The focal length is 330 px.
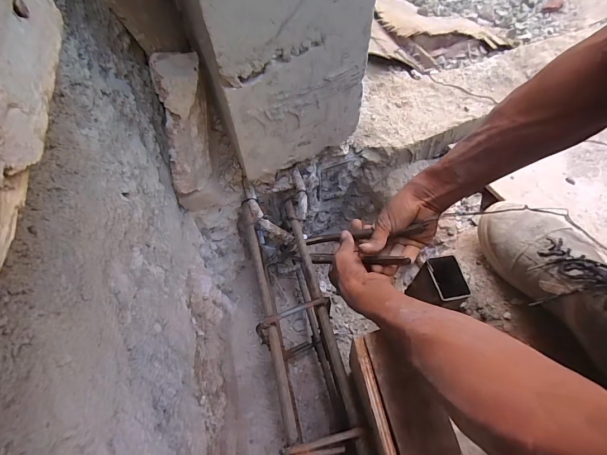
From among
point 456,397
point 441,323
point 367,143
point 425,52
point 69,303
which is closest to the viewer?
point 69,303

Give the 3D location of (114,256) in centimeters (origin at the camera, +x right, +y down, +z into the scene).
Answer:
(-15.5, 2.4, 27.2)

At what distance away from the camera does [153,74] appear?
1.411ft

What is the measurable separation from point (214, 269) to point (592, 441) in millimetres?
539

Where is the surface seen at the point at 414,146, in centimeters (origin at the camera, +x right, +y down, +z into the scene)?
(19.7, -14.3, 58.9)

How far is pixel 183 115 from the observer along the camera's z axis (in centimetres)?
43.8

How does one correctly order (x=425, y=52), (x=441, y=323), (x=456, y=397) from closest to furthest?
(x=456, y=397)
(x=441, y=323)
(x=425, y=52)

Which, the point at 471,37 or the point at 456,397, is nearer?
the point at 456,397

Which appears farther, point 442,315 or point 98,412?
point 442,315

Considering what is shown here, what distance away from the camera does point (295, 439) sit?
373 millimetres

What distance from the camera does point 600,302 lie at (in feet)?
1.204

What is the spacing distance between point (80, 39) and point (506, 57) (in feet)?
2.444

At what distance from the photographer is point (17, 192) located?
0.410ft

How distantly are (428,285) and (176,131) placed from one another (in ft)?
1.283

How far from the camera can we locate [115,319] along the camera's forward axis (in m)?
0.254

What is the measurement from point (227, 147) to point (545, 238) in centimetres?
50.7

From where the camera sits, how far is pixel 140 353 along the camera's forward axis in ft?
0.924

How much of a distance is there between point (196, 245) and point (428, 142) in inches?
17.40

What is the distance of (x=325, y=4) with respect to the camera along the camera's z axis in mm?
327

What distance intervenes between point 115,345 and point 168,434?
103mm

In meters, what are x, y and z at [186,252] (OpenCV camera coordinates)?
(-0.176, 0.038, 0.503)

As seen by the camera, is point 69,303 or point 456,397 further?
point 456,397

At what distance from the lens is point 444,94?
0.636 m
